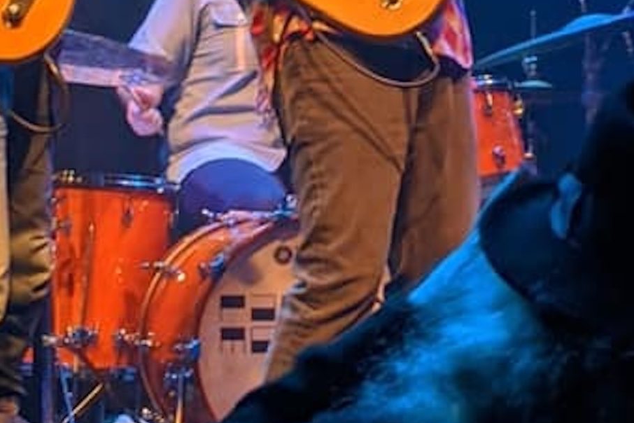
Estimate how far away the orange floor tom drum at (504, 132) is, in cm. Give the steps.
Edge pixels: (487, 78), (495, 186)
True size: about 24.9 cm
Size in the image = sqrt((495 - 487)^2 + (186 - 78)^2) = 108 px
Focal length: about 2160 px
Depth = focal length * true size / size in the image = 2160 * 24.9 / 108 = 498.0 cm
